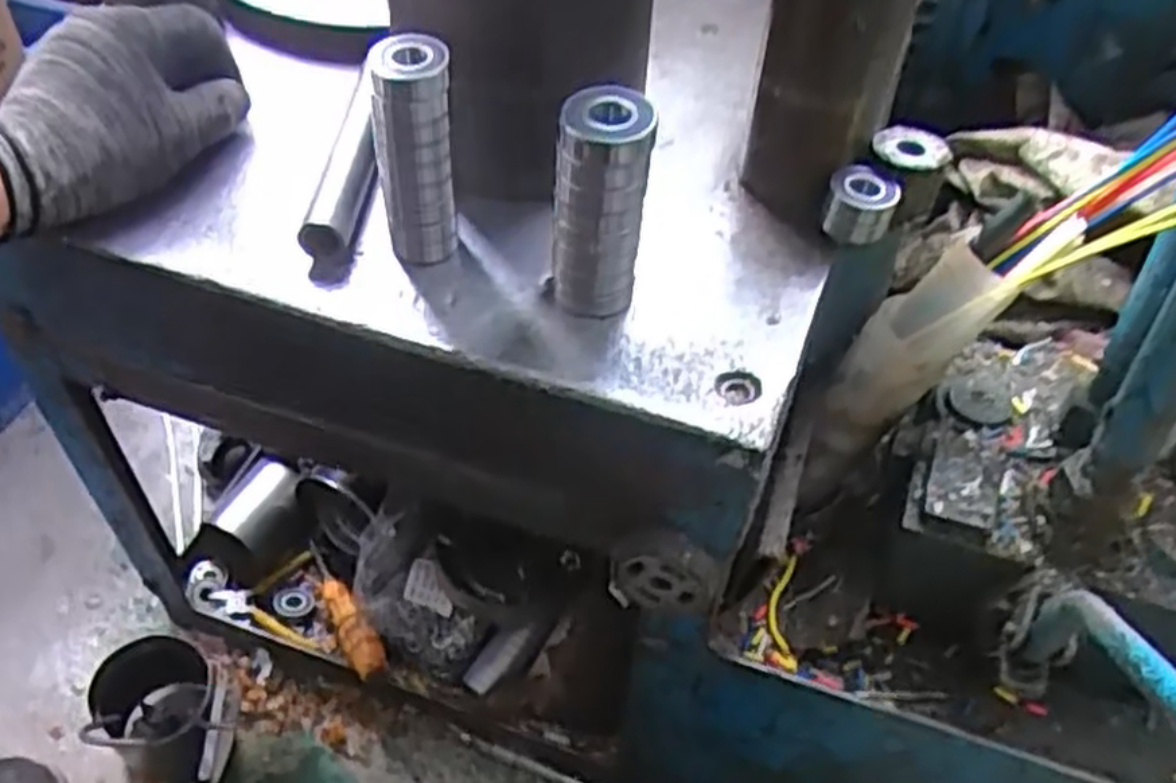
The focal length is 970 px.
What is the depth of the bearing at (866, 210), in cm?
47.9
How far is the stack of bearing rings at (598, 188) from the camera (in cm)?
41.7
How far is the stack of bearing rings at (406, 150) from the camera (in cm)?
43.9
